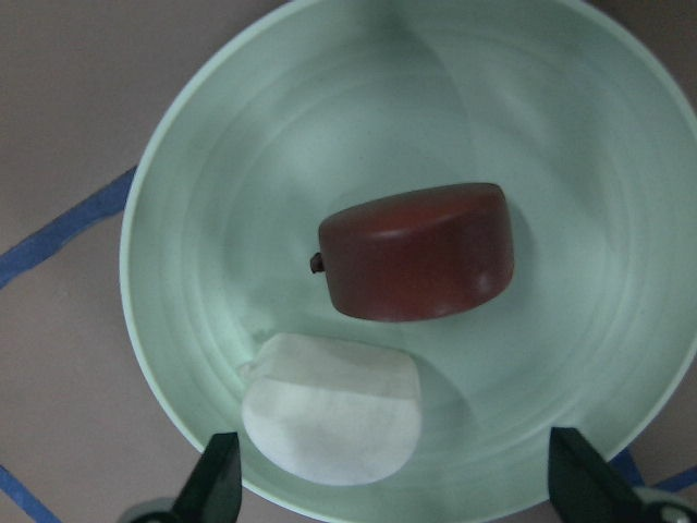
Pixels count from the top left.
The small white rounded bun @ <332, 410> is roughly 6.2 cm across.
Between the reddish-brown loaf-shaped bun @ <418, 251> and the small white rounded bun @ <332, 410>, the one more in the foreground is the reddish-brown loaf-shaped bun.
